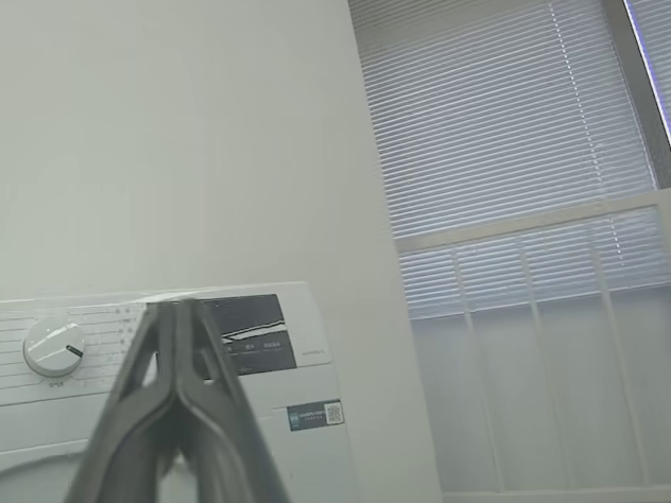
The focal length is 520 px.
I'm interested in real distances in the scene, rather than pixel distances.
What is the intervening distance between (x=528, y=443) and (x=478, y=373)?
273 mm

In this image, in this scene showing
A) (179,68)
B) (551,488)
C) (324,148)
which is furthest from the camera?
(551,488)

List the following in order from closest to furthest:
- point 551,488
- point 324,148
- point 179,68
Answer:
point 179,68, point 324,148, point 551,488

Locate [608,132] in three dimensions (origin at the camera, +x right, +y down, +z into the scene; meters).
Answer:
(0.870, -0.386, 1.966)

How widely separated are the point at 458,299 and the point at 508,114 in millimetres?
671

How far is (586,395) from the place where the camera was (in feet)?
6.247

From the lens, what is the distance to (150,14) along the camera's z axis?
1136 millimetres

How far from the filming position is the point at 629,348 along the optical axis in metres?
1.898

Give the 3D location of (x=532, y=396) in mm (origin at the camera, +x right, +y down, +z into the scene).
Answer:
(647, 493, 1934)

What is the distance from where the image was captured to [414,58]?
210.2 cm

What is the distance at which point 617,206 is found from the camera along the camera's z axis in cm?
193.5

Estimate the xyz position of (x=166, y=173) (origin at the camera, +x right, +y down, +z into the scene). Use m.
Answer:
(-0.354, -0.167, 1.067)

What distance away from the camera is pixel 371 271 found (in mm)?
1364

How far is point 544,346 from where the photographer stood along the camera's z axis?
1.946 m

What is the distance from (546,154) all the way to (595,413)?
872 mm

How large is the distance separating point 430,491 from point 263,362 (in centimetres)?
99.4

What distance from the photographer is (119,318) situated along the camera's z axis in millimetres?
475

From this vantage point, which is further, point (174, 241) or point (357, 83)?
point (357, 83)

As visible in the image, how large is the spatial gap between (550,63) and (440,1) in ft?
1.467

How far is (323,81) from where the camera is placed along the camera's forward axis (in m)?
1.402

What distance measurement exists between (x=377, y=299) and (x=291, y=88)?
568 mm
